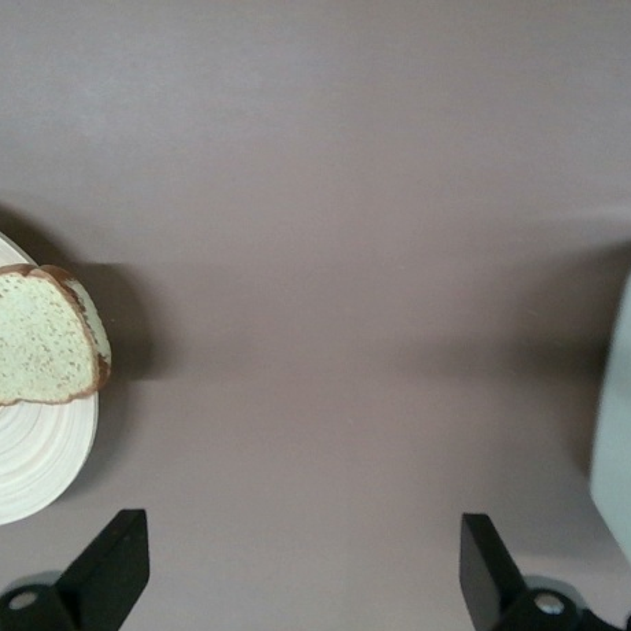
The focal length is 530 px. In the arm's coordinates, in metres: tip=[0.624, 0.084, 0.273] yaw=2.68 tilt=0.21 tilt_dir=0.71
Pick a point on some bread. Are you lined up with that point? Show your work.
Bread: at (25, 323)
Going straight down, the gripper lands at: (353, 304)
Offset right in the picture ≈ -0.240 m
Offset up in the picture ≈ -0.002 m
Picture right, in the arm's axes = (cos(yaw), sin(yaw)) = (cos(2.68), sin(2.68)) = (-0.895, 0.445)
Picture up, in the arm's axes = (-sin(yaw), cos(yaw)) = (-0.445, -0.895)
Move = offset right · picture right + offset up · picture up = -0.240 · (-0.895, 0.445) + (-0.002) · (-0.445, -0.895) = (0.216, -0.105) m
New position = tip + move = (0.624, 0.084) + (0.216, -0.105) = (0.840, -0.021) m
Length of the move = √(0.216² + (-0.105)²) = 0.240 m
Lined up (within 0.02 m)? 0.240 ≥ 0.02, so no
